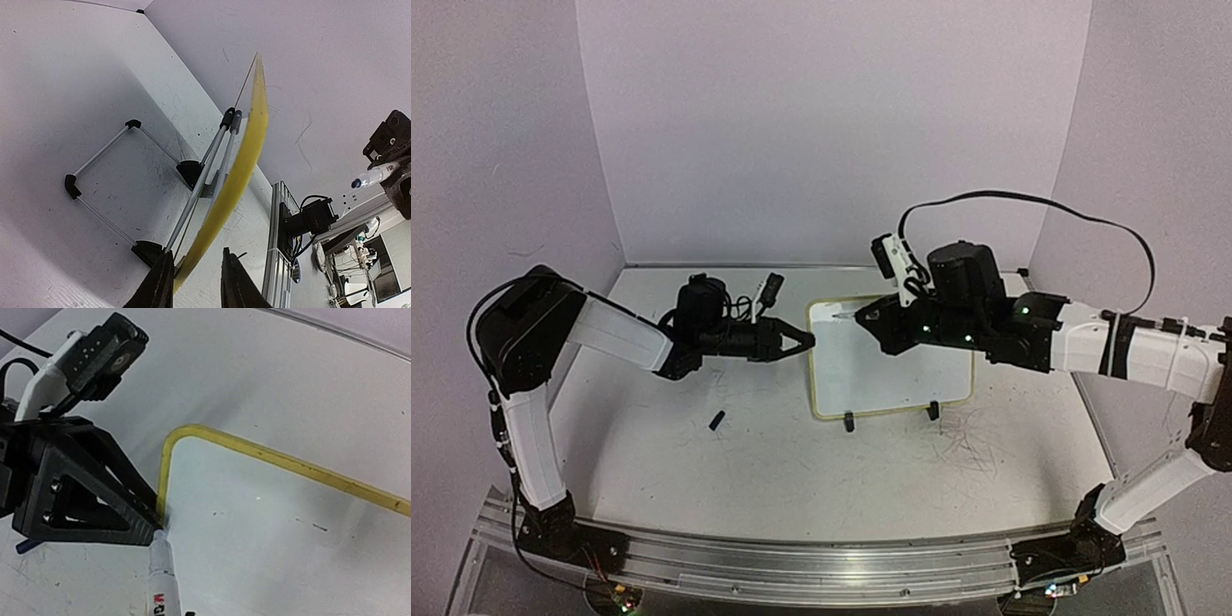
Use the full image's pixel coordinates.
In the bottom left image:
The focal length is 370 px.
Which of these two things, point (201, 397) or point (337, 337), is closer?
point (201, 397)

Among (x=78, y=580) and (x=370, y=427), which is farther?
(x=370, y=427)

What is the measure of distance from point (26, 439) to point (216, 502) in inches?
4.43

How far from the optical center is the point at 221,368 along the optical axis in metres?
0.51

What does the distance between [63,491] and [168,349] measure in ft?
1.28

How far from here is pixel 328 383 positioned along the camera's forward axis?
470 millimetres

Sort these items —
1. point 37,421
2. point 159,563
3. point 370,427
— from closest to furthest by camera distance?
point 159,563 → point 37,421 → point 370,427

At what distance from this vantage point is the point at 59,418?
22.3 cm

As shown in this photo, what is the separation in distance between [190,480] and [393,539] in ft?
0.37

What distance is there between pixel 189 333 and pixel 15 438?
42.9cm

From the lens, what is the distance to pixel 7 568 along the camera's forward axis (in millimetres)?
371

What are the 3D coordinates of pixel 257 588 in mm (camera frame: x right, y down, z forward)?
(31, 73, 209)

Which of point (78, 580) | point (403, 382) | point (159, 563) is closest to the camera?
point (159, 563)

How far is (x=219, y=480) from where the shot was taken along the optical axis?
0.20 m

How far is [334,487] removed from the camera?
0.560ft

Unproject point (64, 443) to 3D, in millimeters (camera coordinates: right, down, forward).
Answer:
(-79, -11, 199)

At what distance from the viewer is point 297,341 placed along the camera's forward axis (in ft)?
1.72

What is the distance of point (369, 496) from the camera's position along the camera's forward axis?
16.4cm

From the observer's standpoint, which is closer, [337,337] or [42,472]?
[42,472]

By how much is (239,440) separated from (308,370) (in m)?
0.34

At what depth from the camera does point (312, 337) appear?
1.720 feet

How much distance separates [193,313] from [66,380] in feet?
1.46

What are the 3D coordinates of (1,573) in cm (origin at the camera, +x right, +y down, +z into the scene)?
(-22.9, 12.9, 36.8)
